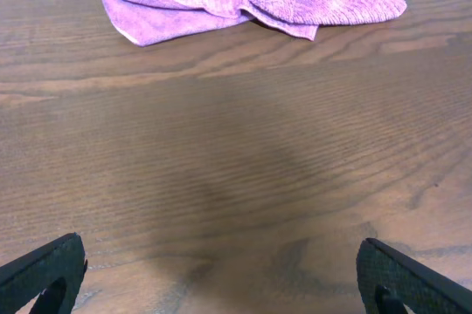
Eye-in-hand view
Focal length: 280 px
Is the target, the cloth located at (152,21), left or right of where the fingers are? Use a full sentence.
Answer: With the gripper as reference, the cloth located at (152,21) sits to the left.
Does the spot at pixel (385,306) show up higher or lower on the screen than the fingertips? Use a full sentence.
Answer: The spot at pixel (385,306) is lower in the photo.
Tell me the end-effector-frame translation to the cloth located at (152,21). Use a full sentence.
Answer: The TCP reaches the cloth located at (152,21) after a tool-frame translation of 7.1 centimeters left, 7.7 centimeters up and 25.5 centimeters forward.
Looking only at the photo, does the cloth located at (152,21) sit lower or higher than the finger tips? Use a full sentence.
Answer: In the photo, the cloth located at (152,21) appears higher than the finger tips.
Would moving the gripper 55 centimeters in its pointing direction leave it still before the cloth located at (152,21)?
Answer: no
